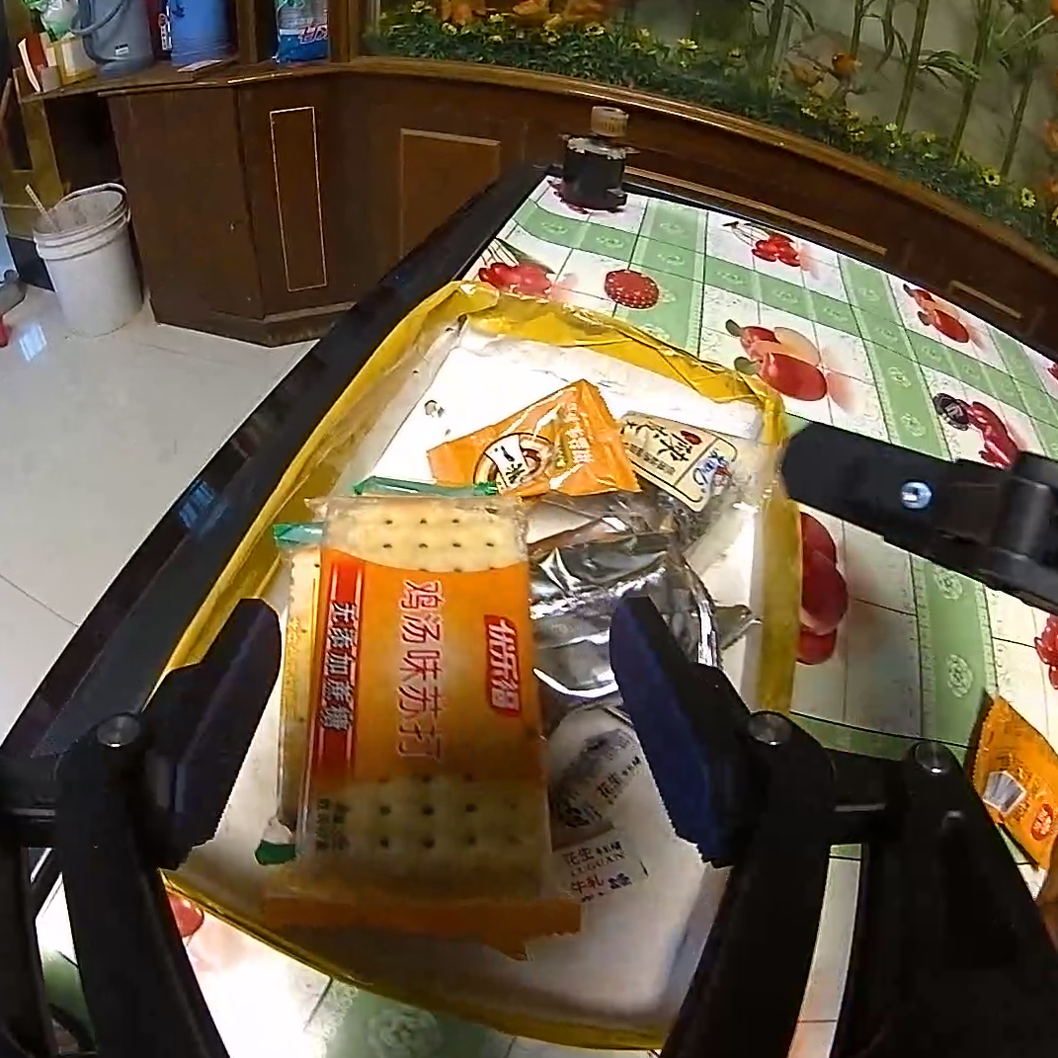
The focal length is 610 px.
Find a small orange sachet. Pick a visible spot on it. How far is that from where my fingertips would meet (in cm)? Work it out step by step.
Where the fingertips would meet: pixel (441, 607), depth ≈ 13.1 cm
Small orange sachet: pixel (533, 444), depth ≈ 24.9 cm
Forward = object depth - fingertip depth = 24.9 - 13.1 = 11.8 cm
Right of the fingertips ≈ 3.8 cm
Down from the fingertips ≈ -3.7 cm
Straight-line distance = √(forward² + right² + down²) = √(11.8² + 3.8² + (-3.7)²) = 12.9 cm
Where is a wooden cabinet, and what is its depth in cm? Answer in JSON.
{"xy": [316, 197], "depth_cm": 135.7}
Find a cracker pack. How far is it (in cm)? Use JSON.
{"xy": [420, 695], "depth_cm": 13.4}
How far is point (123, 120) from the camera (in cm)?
121.5
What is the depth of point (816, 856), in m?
0.047
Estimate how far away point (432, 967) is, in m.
0.134
